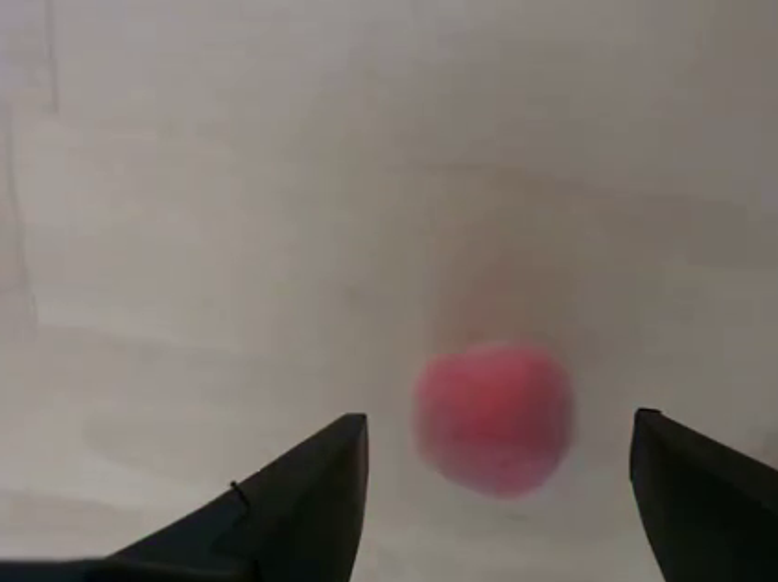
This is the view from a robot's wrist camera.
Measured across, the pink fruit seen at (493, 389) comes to 3.7 centimetres.
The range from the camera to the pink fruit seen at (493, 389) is 14.0 centimetres.
